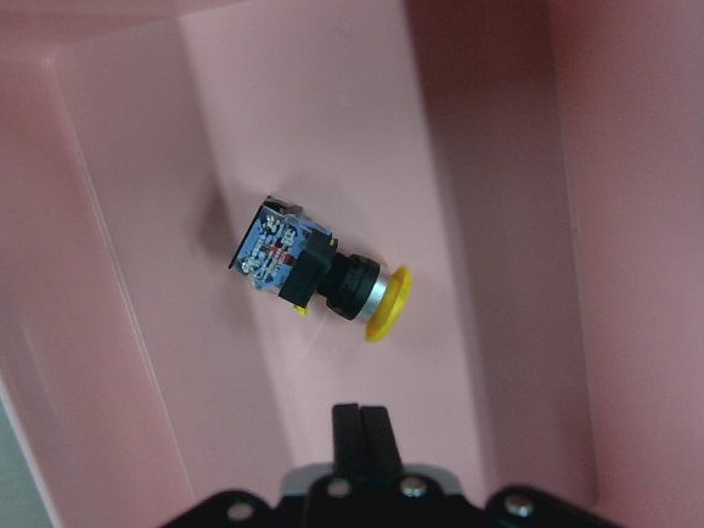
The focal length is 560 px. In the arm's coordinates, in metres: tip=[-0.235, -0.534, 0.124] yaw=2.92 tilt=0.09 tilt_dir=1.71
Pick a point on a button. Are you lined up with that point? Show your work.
Button: at (321, 274)
Spot straight below the gripper: (334, 308)
Offset right in the picture ≈ -0.007 m
Offset up in the picture ≈ 0.026 m
Picture right, in the arm's axes = (cos(yaw), sin(yaw)) = (cos(2.92), sin(2.92)) = (-0.976, 0.220)
Picture up, in the arm's axes = (-sin(yaw), cos(yaw)) = (-0.220, -0.976)
Move = offset right × picture right + offset up × picture up = -0.007 × (-0.976, 0.220) + 0.026 × (-0.220, -0.976) = (0.001, -0.027) m
Target = tip + move = (-0.235, -0.534) + (0.001, -0.027) = (-0.234, -0.561) m
Distance to move = √(0.001² + (-0.027)²) = 0.027 m
Lined up (within 0.02 m)? 0.027 ≥ 0.02, so no
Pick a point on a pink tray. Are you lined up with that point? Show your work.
Pink tray: at (110, 187)
Spot straight below the gripper: (334, 308)
Offset right in the picture ≈ -0.104 m
Offset up in the picture ≈ 0.064 m
Picture right, in the arm's axes = (cos(yaw), sin(yaw)) = (cos(2.92), sin(2.92)) = (-0.976, 0.220)
Picture up, in the arm's axes = (-sin(yaw), cos(yaw)) = (-0.220, -0.976)
Move = offset right × picture right + offset up × picture up = -0.104 × (-0.976, 0.220) + 0.064 × (-0.220, -0.976) = (0.087, -0.085) m
Target = tip + move = (-0.235, -0.534) + (0.087, -0.085) = (-0.148, -0.619) m
Distance to move = √(0.087² + (-0.085)²) = 0.122 m
Lined up (within 0.02 m)? 0.122 ≥ 0.02, so no
